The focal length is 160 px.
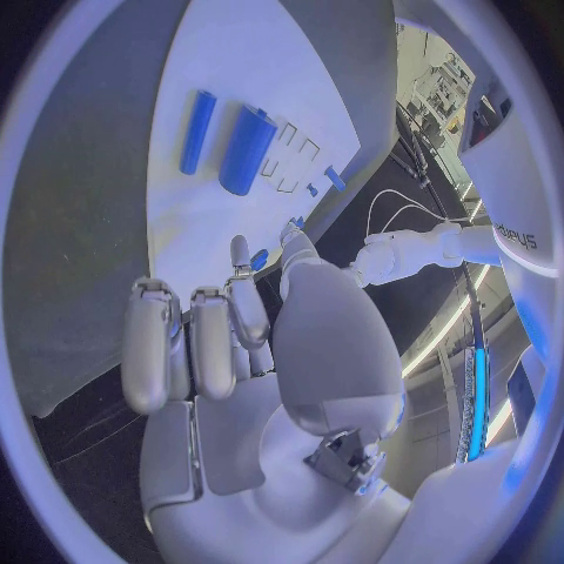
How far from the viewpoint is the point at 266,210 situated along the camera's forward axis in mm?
250

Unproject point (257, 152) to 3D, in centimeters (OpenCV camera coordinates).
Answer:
(-1.5, -8.4, 11.2)

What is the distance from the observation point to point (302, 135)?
0.153 m

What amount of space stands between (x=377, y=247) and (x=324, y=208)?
20.0 cm

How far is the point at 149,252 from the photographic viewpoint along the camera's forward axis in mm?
140

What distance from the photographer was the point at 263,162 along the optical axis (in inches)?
6.07

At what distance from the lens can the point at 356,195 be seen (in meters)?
0.682

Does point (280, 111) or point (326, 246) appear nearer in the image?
point (280, 111)

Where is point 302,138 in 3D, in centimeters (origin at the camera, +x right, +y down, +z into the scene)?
(3.1, -13.4, 15.4)

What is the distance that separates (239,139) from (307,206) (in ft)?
0.869

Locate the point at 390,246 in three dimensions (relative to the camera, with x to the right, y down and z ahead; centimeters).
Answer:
(31.0, -7.6, 35.9)

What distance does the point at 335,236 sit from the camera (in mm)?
809

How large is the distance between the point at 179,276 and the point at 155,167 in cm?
14.6

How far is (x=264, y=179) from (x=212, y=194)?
7.4 cm

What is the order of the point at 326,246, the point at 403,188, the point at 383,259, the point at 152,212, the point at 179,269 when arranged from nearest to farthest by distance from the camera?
the point at 152,212, the point at 179,269, the point at 383,259, the point at 403,188, the point at 326,246

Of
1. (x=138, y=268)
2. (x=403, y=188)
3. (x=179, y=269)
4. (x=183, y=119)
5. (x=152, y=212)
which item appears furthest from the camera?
(x=403, y=188)

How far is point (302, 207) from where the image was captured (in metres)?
0.332

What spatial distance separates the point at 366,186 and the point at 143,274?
0.855 meters

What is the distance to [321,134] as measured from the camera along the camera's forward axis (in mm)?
182

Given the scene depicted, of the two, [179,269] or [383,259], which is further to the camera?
[383,259]

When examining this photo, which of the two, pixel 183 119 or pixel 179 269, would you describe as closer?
pixel 183 119

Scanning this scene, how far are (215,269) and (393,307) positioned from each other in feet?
3.825

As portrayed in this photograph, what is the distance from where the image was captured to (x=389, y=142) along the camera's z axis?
403 millimetres
